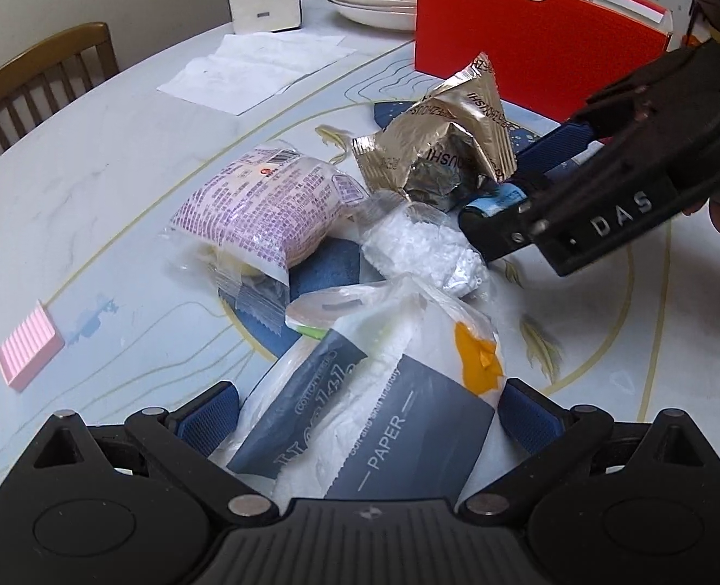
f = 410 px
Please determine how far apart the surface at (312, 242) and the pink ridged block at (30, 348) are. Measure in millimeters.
~163 mm
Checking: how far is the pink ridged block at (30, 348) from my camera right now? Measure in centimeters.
~16.1 cm
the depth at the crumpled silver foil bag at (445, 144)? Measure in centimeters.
~18.2 cm
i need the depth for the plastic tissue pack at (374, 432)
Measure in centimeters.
~10.3 cm
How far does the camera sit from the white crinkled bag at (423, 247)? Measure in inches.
~6.4 in
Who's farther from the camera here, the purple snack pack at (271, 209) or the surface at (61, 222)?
the surface at (61, 222)
